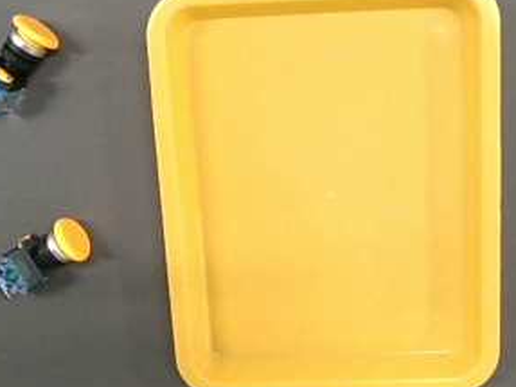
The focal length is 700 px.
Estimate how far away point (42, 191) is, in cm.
59.0
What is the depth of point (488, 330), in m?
0.562
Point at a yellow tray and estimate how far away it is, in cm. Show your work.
Pixel: (328, 108)
Opposite edges: (160, 192), (498, 182)
Size in pixels = √((498 - 160)² + (192 - 182)²) = 338 px
Actual size ≈ 26.5 cm
Depth = focal length · actual size / size in pixels = 700 · 26.5 / 338 = 54.9 cm
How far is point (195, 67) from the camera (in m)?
0.558
